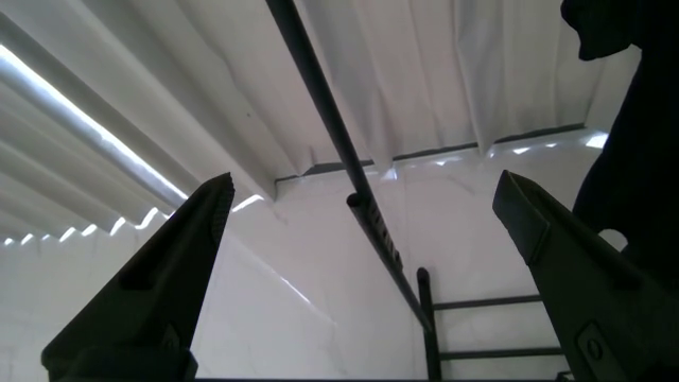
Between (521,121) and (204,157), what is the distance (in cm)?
122.5

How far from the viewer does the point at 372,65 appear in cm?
115.0

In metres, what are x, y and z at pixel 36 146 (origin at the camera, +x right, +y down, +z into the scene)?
(-1.177, -0.184, 1.326)

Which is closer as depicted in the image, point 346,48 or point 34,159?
point 346,48

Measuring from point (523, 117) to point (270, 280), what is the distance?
3.707 feet

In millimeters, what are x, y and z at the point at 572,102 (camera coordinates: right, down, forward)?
(818, -319, 1181)

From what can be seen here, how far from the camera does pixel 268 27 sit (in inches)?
40.33

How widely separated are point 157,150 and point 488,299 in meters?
1.304

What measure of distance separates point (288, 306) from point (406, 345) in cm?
44.6

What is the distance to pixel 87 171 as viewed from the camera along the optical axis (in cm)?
145.2

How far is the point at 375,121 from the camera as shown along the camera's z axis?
4.218 ft

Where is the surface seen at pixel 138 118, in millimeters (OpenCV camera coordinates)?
(-692, -263, 1184)

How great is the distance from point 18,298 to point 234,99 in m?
1.628

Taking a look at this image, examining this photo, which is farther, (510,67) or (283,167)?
(283,167)

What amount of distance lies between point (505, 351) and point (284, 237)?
34.49 inches

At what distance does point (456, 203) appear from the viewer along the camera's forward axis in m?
1.258

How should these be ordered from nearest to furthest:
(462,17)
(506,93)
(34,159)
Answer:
(462,17) < (506,93) < (34,159)

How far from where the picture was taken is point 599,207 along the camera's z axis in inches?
23.24

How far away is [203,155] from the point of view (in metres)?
1.363

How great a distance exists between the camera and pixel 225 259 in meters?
1.458

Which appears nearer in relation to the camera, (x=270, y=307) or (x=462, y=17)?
(x=462, y=17)

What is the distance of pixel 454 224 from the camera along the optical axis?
1.212m

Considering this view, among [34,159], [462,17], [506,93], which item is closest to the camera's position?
[462,17]
